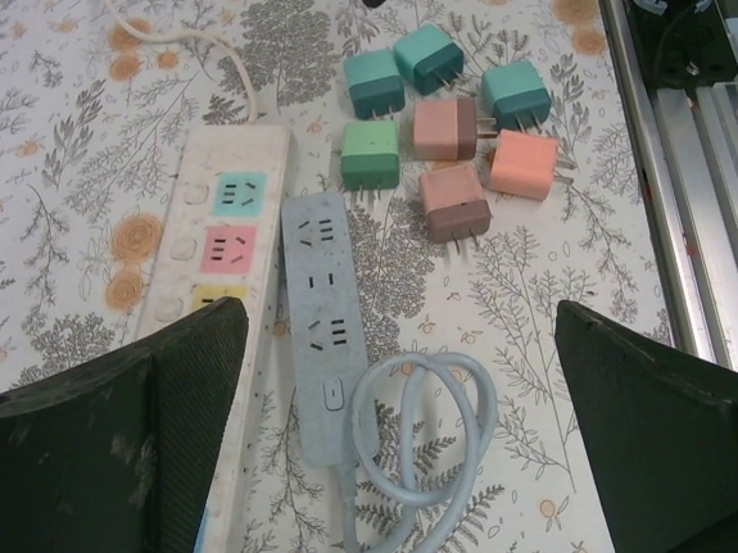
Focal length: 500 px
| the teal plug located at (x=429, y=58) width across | 5 cm |
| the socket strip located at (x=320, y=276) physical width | 4 cm |
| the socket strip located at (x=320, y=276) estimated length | 17 cm |
